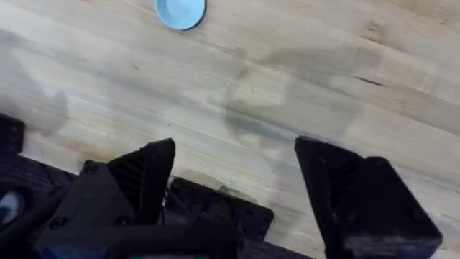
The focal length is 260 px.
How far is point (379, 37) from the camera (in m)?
0.409
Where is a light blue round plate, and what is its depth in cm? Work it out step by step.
Pixel: (181, 13)
Edge pixels: (157, 15), (203, 15)
Span in the image = 203 − 157 = 46 px
Actual span ≈ 7.4 cm
Distance from the camera = focal length × actual span / span in the image = 260 × 7.4 / 46 = 41.8 cm
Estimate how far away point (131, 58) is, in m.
0.447
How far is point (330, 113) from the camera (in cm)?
44.5
